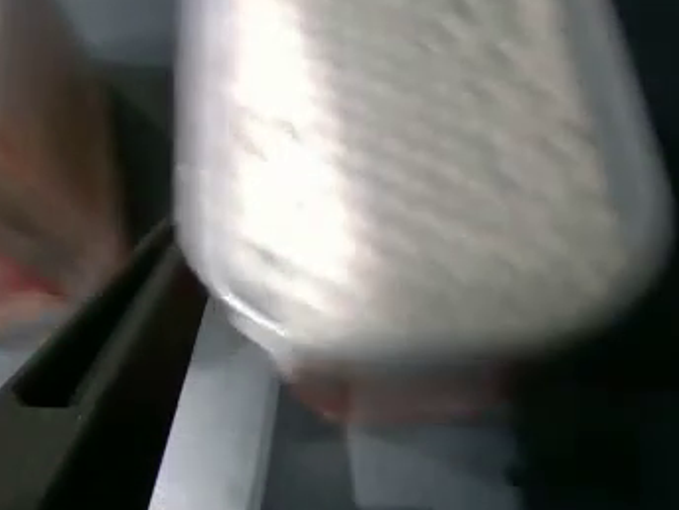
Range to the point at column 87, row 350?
about 9.6 cm
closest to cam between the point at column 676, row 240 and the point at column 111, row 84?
the point at column 676, row 240
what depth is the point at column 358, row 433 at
about 15.2 cm
